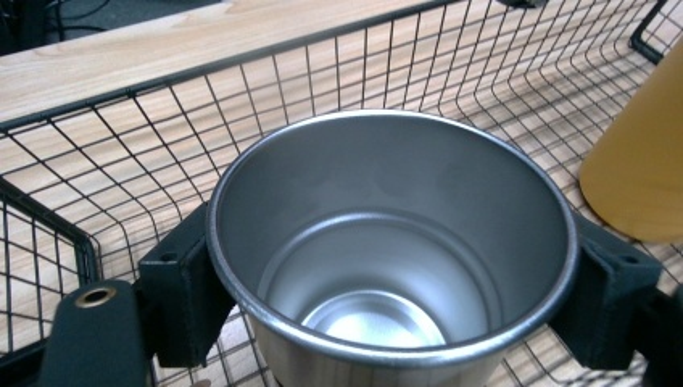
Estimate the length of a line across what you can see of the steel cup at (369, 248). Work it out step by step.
Real span ≈ 6.8 cm
Edge pixels: (210, 248), (577, 248)
Apparent span = 577 − 210 = 367 px
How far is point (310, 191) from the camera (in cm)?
10.1
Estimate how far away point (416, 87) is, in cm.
22.4
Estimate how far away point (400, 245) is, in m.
0.12
